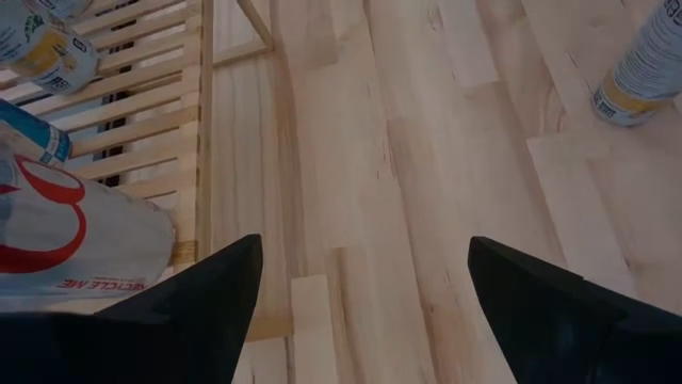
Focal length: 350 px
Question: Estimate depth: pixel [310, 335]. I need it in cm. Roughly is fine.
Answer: 36 cm.

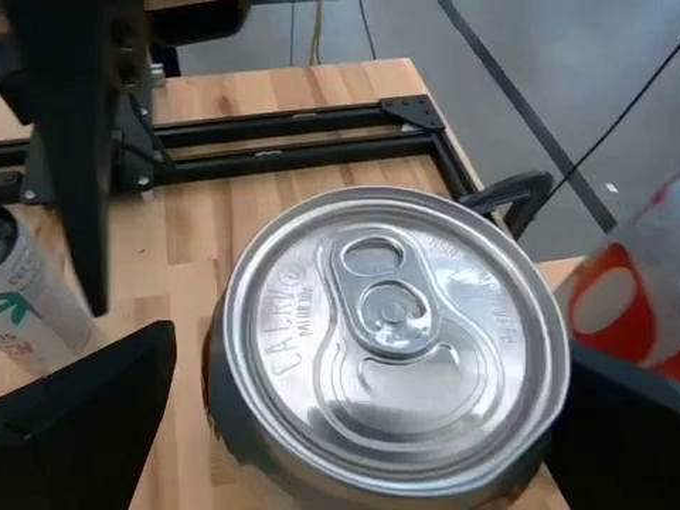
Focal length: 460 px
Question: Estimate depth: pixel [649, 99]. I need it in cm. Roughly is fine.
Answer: 218 cm.

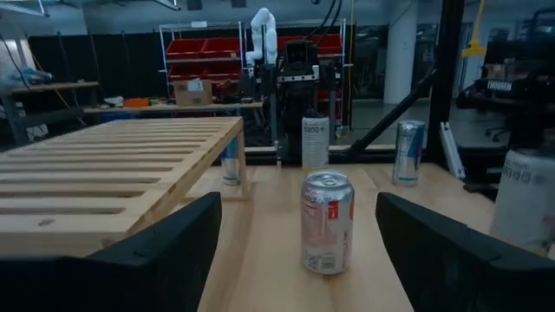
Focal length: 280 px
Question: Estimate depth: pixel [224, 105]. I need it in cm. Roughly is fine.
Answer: 277 cm.

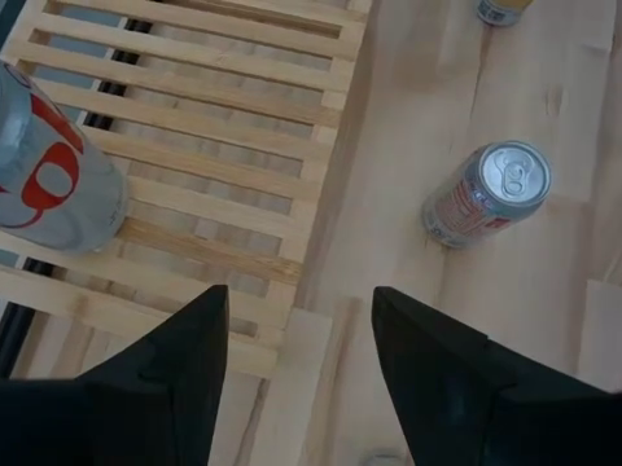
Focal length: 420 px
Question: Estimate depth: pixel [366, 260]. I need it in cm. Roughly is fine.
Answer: 43 cm.

